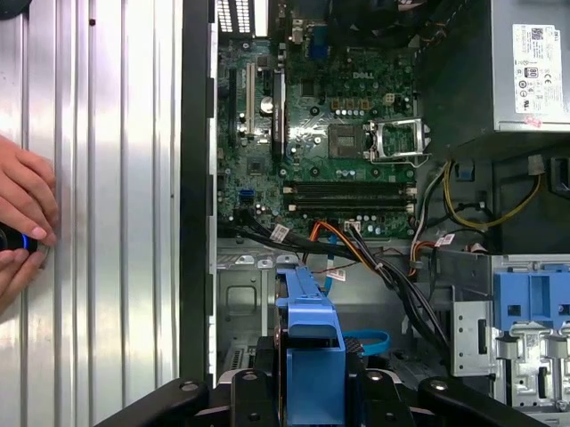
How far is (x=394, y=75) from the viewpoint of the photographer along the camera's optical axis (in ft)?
1.44

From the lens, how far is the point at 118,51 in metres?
0.44

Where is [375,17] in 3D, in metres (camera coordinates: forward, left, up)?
(0.340, -0.090, 0.194)

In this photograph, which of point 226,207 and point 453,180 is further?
point 453,180

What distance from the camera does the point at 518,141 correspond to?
1.093ft

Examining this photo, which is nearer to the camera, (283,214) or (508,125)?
(508,125)

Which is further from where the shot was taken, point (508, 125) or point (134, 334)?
point (134, 334)

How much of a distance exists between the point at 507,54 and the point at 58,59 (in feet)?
1.63

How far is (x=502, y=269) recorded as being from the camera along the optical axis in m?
0.29

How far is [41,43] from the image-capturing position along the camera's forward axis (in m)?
0.44

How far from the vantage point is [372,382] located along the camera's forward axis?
0.11m

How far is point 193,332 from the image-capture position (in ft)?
0.86

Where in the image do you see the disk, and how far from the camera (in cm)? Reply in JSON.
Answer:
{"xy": [312, 342], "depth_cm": 13.0}

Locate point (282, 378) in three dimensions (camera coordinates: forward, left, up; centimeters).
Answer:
(13.1, 0.0, -6.0)

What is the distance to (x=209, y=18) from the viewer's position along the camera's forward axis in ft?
0.90

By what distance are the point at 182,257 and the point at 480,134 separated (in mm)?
279

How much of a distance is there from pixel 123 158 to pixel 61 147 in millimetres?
78

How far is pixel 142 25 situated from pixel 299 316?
0.46 metres
